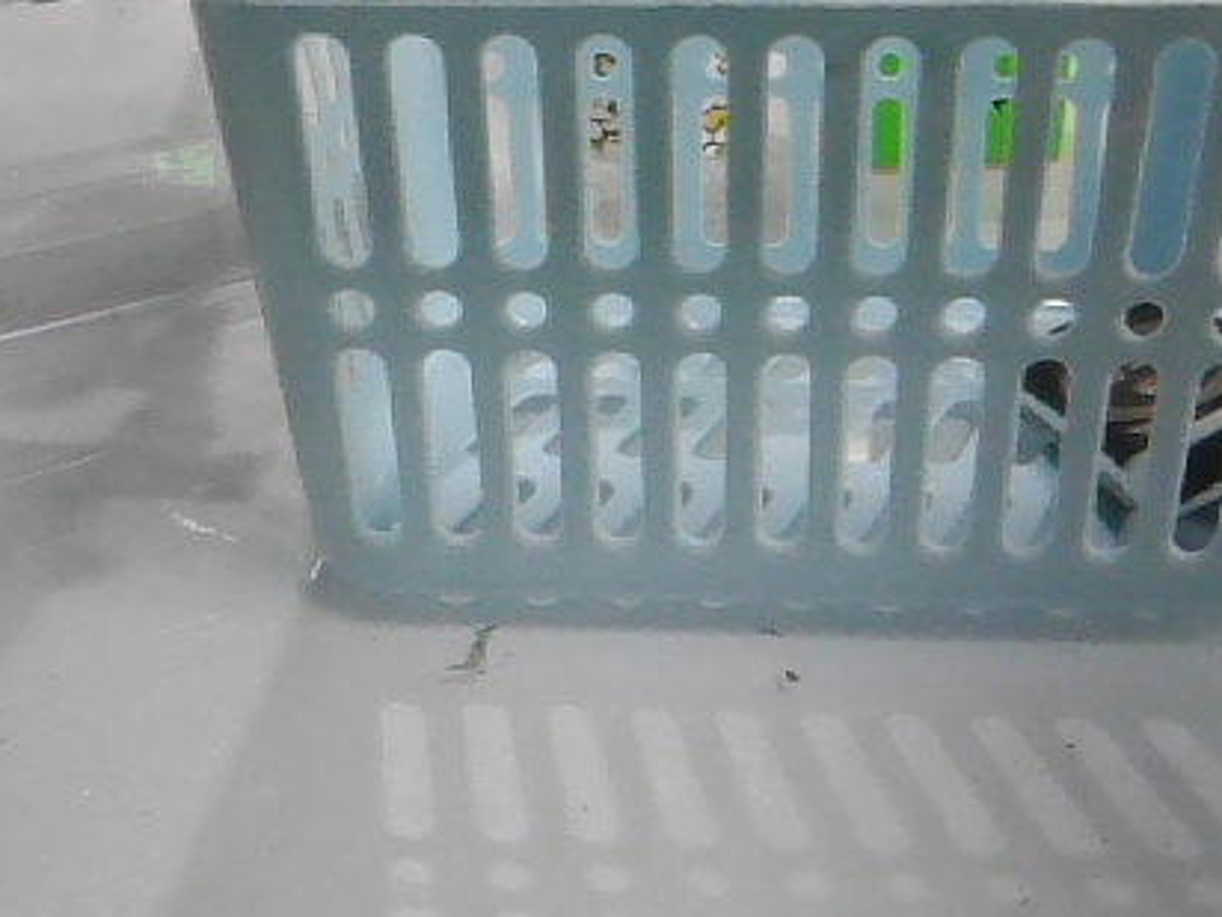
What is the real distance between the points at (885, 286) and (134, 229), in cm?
37.8
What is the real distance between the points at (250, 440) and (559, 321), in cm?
16.6
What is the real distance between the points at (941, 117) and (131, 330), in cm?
33.4
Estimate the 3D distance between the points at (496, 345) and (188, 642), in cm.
11.6
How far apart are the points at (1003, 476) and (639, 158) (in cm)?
11.2
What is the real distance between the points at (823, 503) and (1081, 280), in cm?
8.0
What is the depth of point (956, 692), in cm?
34.2
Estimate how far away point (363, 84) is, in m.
0.295
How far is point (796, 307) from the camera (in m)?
0.315
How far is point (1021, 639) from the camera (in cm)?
35.8
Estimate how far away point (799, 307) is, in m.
0.315
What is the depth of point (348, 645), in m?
0.357
